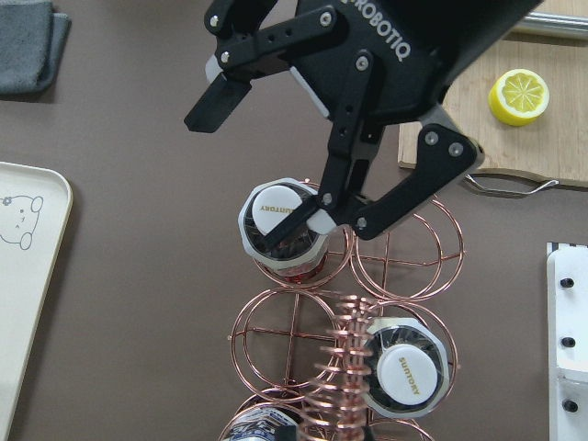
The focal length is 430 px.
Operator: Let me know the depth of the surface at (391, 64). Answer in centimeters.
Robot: Estimated at 16.3 cm.
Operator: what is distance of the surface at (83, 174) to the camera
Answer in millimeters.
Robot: The surface at (83, 174) sits about 474 mm away.
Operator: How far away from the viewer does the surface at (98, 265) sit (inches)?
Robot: It's roughly 17.8 in from the lens.
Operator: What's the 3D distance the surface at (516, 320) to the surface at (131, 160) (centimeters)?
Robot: That's roughly 45.2 cm.
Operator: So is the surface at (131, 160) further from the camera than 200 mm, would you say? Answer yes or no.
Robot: Yes
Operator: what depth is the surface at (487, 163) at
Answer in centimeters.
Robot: It's roughly 47.8 cm from the lens.
